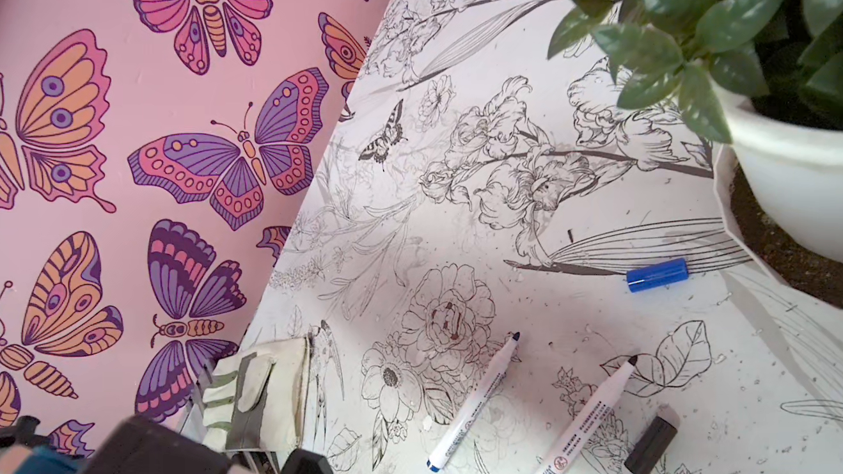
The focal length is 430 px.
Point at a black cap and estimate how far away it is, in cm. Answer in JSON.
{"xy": [657, 437], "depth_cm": 25.0}
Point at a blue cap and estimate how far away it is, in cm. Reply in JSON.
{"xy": [661, 274], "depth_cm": 26.9}
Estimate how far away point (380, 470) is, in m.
0.402
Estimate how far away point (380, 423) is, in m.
0.418
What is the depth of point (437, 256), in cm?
42.3
